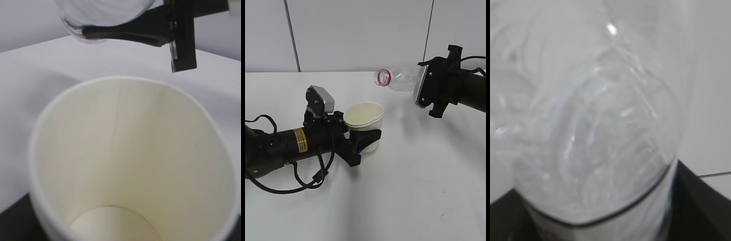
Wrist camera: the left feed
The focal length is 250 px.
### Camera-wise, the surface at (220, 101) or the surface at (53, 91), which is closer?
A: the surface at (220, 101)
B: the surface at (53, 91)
B: the surface at (53, 91)

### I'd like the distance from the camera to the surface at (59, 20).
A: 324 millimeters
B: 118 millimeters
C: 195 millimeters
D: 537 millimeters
D: 537 millimeters

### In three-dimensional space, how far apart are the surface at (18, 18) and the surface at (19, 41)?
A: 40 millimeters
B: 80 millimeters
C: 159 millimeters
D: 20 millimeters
A: 40 millimeters

